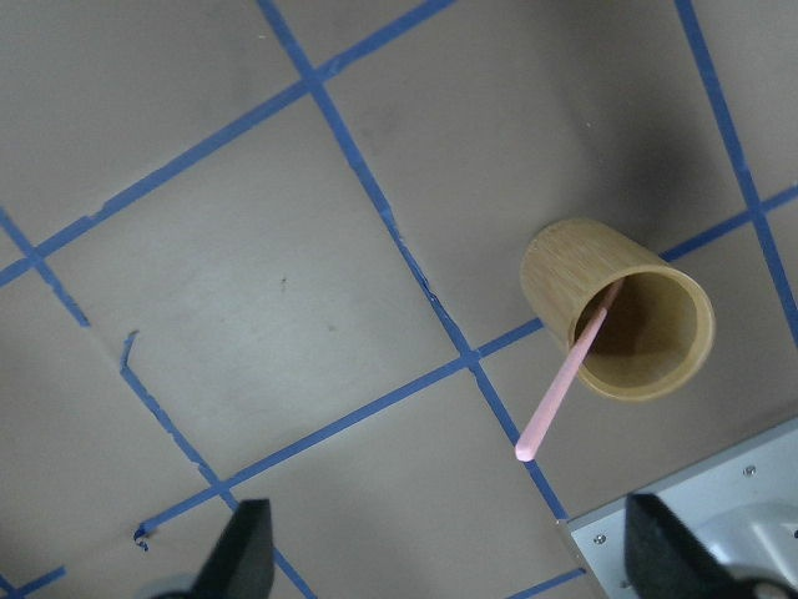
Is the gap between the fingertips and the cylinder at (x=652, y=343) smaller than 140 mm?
No.
